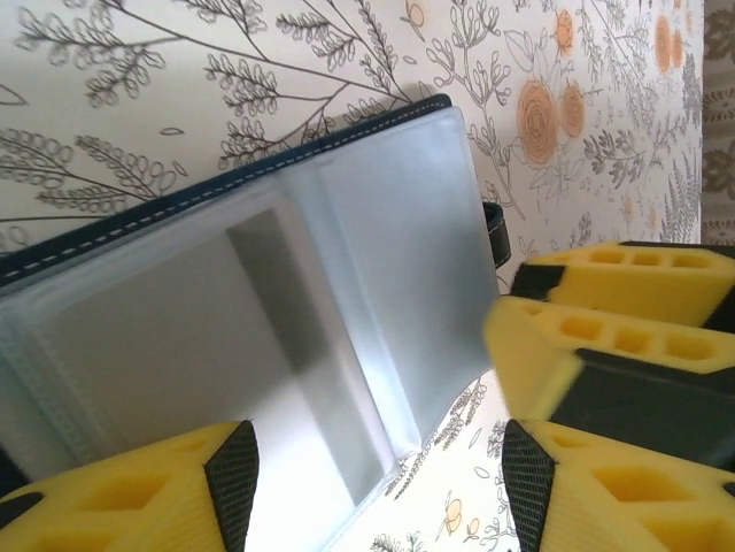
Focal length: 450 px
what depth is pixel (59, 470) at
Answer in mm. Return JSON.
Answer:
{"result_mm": 75}
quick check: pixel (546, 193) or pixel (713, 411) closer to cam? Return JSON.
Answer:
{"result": "pixel (713, 411)"}
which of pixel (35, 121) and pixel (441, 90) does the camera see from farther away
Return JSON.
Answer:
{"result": "pixel (441, 90)"}
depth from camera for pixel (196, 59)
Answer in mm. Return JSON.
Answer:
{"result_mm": 100}
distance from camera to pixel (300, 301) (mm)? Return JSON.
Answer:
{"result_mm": 103}
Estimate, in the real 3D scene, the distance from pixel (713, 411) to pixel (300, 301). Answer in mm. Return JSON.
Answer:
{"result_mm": 90}
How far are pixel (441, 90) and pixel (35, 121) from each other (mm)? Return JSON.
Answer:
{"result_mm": 123}
